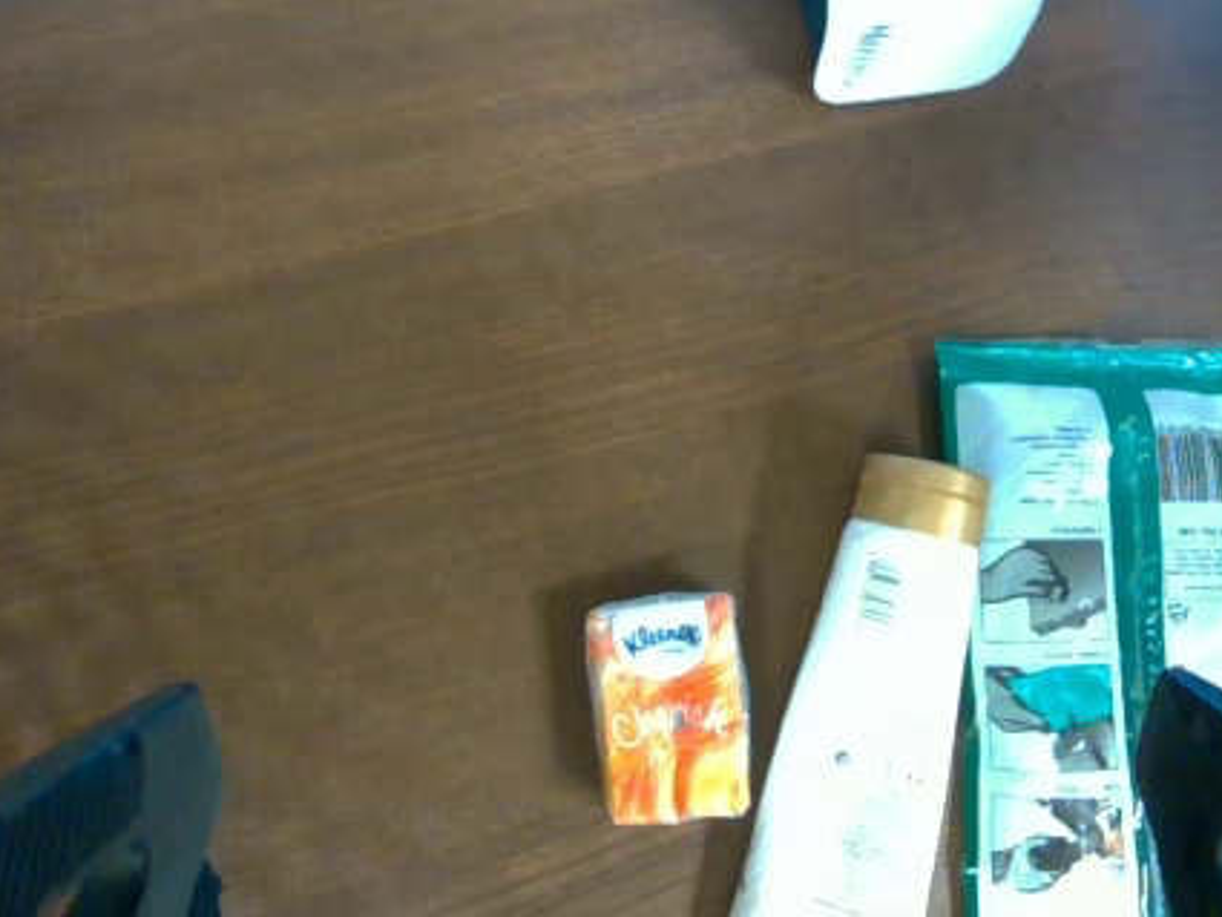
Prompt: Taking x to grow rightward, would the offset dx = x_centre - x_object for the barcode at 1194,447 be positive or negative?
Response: Negative.

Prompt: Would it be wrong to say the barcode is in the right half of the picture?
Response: No.

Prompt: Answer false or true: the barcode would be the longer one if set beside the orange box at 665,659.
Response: False.

